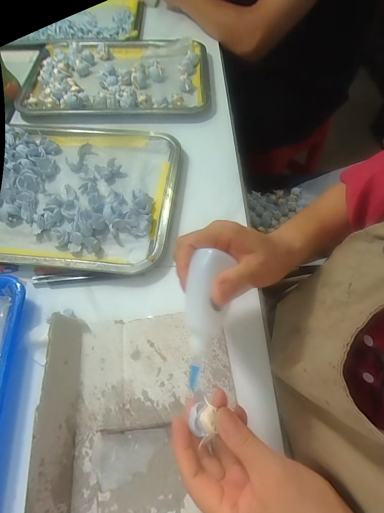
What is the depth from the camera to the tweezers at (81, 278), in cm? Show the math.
Edge pixels: (31, 282), (121, 275)
Actual span across the view ~ 11.0 cm
Apparent span = sqrt((121 - 31)**2 + (282 - 275)**2) = 90 px
Focal length ~ 290 px
Depth = focal length * actual span / apparent span = 290 * 11.0 / 90 = 35.4 cm
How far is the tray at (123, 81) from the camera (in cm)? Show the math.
Edge pixels: (24, 80), (209, 77)
Actual span across the view ~ 36.7 cm
Apparent span = sqrt((209 - 24)**2 + (80 - 77)**2) = 185 px
Depth = focal length * actual span / apparent span = 290 * 36.7 / 185 = 57.5 cm
